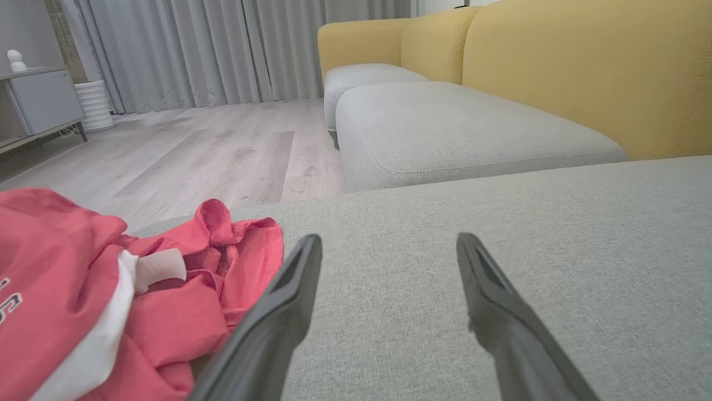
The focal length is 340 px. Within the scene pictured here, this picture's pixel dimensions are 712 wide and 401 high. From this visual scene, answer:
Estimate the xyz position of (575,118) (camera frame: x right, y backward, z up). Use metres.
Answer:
(0.590, -0.865, 0.223)

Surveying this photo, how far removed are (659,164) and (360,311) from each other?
0.516m

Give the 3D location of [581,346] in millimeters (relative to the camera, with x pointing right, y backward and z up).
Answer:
(140, -191, -91)

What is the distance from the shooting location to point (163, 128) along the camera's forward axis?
9.142 feet

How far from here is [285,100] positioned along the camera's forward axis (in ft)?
12.008

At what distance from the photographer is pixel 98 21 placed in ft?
10.631

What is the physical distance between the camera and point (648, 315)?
0.666ft

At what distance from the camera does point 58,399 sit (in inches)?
5.76

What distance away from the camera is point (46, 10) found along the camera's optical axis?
258.5 cm

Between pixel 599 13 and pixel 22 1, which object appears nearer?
pixel 599 13

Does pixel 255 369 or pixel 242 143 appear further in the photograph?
pixel 242 143

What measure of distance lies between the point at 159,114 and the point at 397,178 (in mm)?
3442

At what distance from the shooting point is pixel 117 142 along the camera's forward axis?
245.7 cm

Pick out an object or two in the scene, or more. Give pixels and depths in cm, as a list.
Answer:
- red garment [69, 315]: 15.9 cm

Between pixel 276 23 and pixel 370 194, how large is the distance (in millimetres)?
3486

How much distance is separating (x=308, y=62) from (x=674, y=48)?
10.988 ft

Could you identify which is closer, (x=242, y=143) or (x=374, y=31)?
(x=242, y=143)

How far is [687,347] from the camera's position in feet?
0.591
